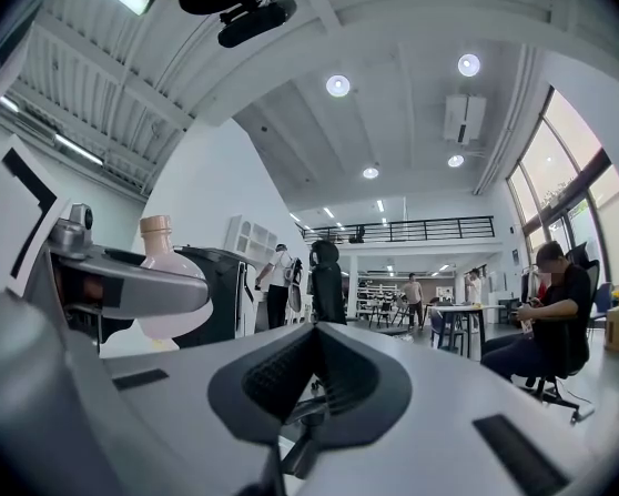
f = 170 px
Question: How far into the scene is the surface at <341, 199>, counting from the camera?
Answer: About 6.85 metres from the camera.

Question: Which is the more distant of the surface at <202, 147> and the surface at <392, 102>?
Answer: The surface at <392, 102> is the more distant one.

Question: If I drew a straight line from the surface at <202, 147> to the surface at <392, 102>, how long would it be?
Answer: Somewhere around 5.11 metres.

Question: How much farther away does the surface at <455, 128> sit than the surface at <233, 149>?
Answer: I'd say 0.51 metres.

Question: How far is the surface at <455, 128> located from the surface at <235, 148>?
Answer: approx 5.67 metres

